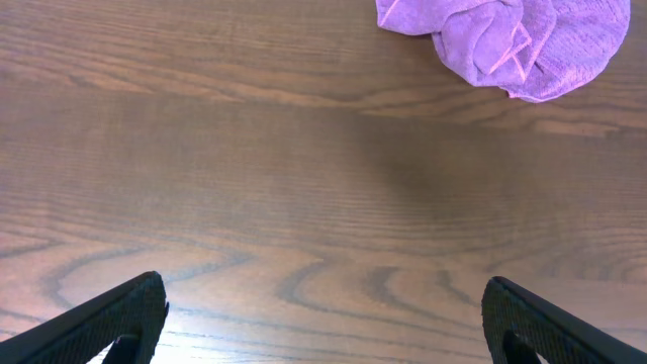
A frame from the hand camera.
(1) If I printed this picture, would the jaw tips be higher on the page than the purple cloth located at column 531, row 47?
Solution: no
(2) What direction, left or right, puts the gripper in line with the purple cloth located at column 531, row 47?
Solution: right
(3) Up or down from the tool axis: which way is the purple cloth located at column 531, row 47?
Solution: up
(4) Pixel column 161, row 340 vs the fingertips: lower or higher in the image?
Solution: lower
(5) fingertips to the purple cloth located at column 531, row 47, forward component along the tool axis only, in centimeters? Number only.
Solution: 36.2
